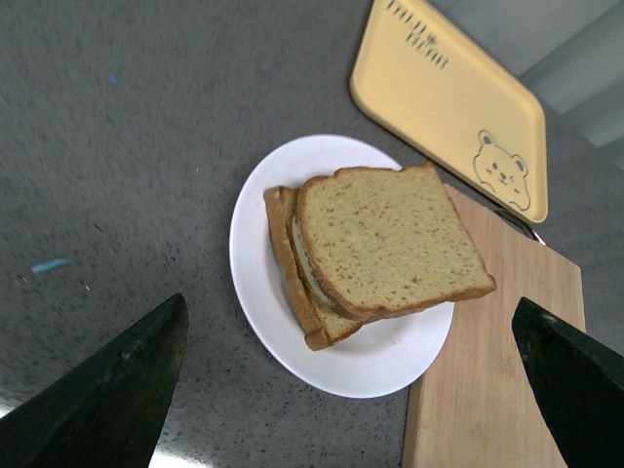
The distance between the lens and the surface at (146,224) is 9.9in.
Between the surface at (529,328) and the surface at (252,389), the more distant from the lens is the surface at (252,389).
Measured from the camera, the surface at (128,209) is 9.8in away.
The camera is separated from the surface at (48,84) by 9.8in.
